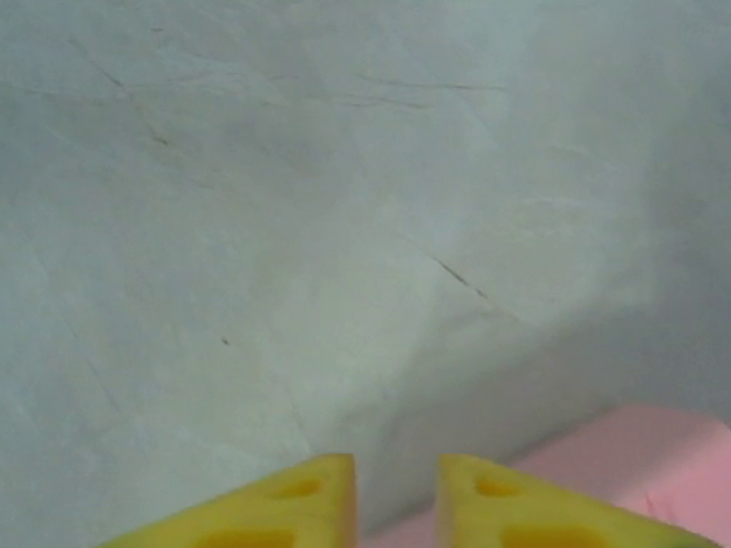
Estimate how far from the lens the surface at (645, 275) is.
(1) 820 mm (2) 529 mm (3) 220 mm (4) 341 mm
(3) 220 mm
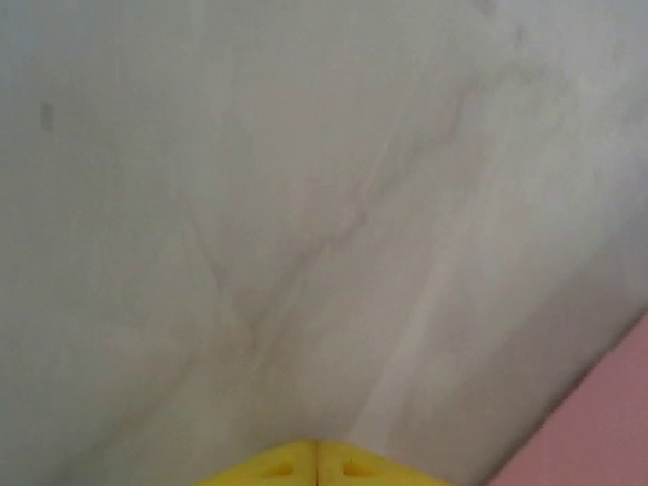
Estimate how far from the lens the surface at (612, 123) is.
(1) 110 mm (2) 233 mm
(1) 110 mm
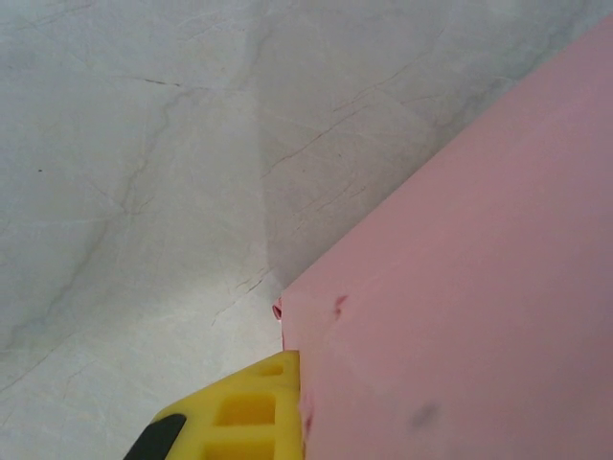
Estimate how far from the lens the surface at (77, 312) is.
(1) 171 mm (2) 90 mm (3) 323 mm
(1) 171 mm
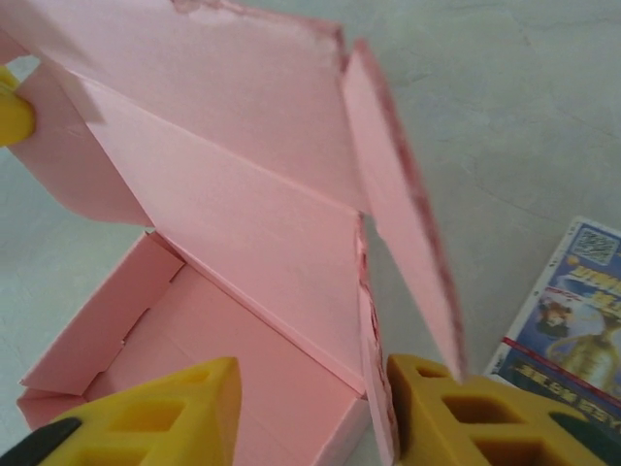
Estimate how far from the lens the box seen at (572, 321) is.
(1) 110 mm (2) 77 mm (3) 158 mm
(3) 158 mm
